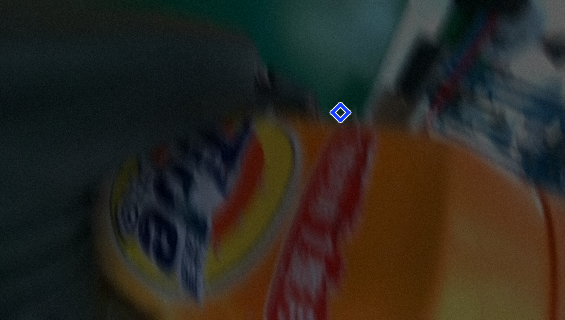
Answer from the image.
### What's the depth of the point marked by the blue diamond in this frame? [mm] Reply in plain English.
Close to 752mm.

